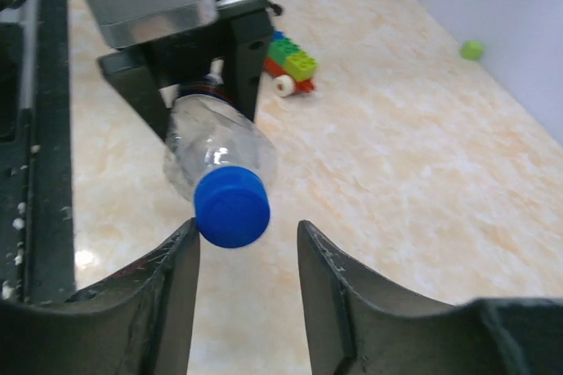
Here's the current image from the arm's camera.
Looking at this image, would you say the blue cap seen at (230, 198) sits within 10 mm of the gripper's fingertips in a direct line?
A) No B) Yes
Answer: A) No
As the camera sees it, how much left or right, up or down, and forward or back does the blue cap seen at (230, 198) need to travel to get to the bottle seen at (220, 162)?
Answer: 6 mm to the left, 15 mm up, 21 mm forward.
